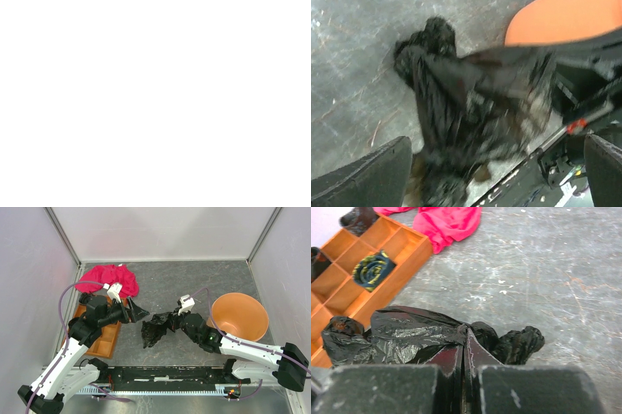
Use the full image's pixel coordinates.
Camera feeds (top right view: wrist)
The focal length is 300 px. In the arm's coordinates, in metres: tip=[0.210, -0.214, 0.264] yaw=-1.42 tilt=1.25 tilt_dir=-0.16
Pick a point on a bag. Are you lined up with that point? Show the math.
Bag: pixel (465, 99)
Going straight down, the gripper lands at: (345, 161)
Error right in the image ≈ 0.026 m
Error up in the image ≈ 0.039 m
Image right, in the arm's axes = (cos(yaw), sin(yaw)) = (cos(-1.42), sin(-1.42)) = (0.150, -0.989)
Image up, in the arm's axes = (-sin(yaw), cos(yaw)) = (0.989, 0.150)
Move = error right × image right + error up × image up = 0.026 × (0.150, -0.989) + 0.039 × (0.989, 0.150) = (0.042, -0.020) m
New position = tip + move = (0.210, -0.214) + (0.042, -0.020) = (0.252, -0.234) m
Length of the move = √(0.042² + (-0.020)²) = 0.047 m
Lined up (within 0.02 m)? 0.047 ≥ 0.02, so no
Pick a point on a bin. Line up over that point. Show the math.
Bin: pixel (588, 6)
Going straight down, the gripper lands at: (345, 161)
Error right in the image ≈ 0.233 m
Error up in the image ≈ 0.207 m
Image right, in the arm's axes = (cos(yaw), sin(yaw)) = (cos(-1.42), sin(-1.42)) = (0.150, -0.989)
Image up, in the arm's axes = (-sin(yaw), cos(yaw)) = (0.989, 0.150)
Move = error right × image right + error up × image up = 0.233 × (0.150, -0.989) + 0.207 × (0.989, 0.150) = (0.240, -0.199) m
New position = tip + move = (0.210, -0.214) + (0.240, -0.199) = (0.450, -0.413) m
Length of the move = √(0.240² + (-0.199)²) = 0.312 m
Already lined up (within 0.02 m)? 0.312 ≥ 0.02, so no
